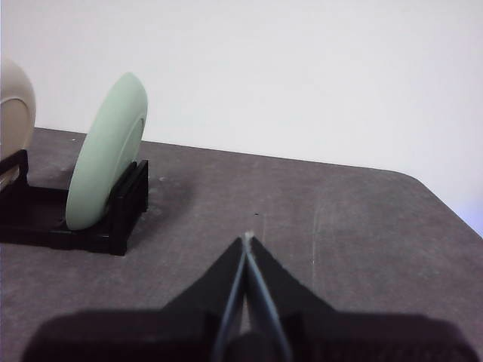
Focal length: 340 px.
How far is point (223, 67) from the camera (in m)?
0.72
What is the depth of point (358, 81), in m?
0.72
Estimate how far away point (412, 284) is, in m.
0.42
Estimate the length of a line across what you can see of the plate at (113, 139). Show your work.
Actual size ≈ 18.1 cm
Edges: (71, 229), (141, 83)
Size in pixels = √((141 - 71)² + (229 - 83)²) = 162 px
